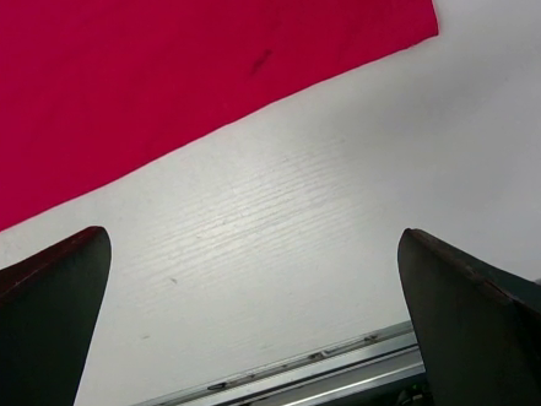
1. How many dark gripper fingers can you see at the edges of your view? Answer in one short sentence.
I can see two dark gripper fingers.
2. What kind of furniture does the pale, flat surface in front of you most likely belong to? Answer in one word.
Table
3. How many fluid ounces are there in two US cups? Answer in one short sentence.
There are 16 US fluid ounces in two US cups.
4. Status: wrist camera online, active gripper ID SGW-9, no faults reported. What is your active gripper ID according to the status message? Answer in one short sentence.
The active gripper ID is SGW-9.
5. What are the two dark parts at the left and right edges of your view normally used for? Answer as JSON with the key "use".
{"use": "gripping and holding objects"}
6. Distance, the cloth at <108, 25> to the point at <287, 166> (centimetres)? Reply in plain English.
The vector from the cloth at <108, 25> to the point at <287, 166> has a length of 15.4 cm.
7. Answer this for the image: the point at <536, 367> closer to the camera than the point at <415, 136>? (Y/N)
Y
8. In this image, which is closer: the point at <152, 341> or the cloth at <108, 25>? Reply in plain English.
The nearer to the camera, of the point at <152, 341> and the cloth at <108, 25>, is the cloth at <108, 25>.
